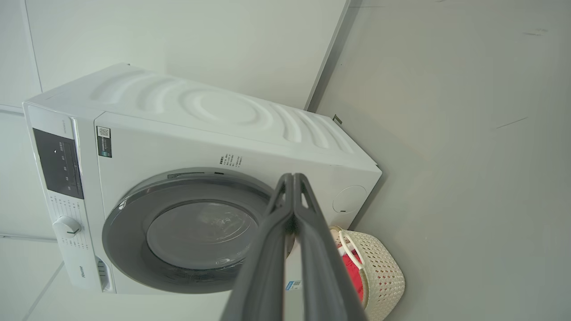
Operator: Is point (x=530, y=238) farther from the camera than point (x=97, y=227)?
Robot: No
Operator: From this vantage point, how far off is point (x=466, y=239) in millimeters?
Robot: Around 424mm
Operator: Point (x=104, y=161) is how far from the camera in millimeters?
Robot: Around 397mm
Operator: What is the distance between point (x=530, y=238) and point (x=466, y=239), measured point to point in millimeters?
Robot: Around 100mm
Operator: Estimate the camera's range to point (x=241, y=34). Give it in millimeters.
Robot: Around 817mm
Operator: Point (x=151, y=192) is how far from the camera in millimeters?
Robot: Around 449mm
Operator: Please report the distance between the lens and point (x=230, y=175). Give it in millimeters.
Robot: Around 487mm
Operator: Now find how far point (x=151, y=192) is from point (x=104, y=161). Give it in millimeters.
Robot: Around 98mm
